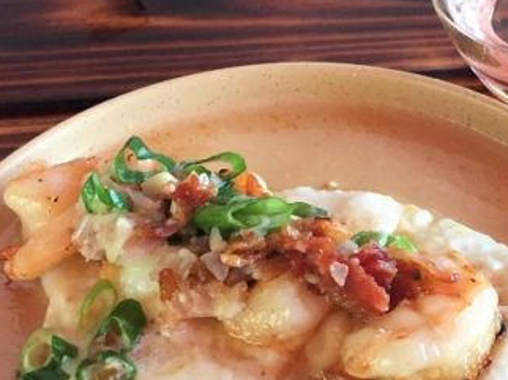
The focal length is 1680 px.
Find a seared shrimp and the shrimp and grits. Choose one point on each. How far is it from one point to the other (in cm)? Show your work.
Seared shrimp: at (426, 344), depth ≈ 40.9 cm
Shrimp and grits: at (298, 360), depth ≈ 43.3 cm
Difference across the image ≈ 3.2 cm
Depth difference = 43.3 − 40.9 = 2.4 cm
Distance = √(difference across the image² + depth difference²) = √(3.2² + 2.4²) = 4.0 cm
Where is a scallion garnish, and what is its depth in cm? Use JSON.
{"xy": [251, 213], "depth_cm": 43.3}
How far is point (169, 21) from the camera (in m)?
0.593
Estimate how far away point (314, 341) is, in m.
0.430
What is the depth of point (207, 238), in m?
0.437
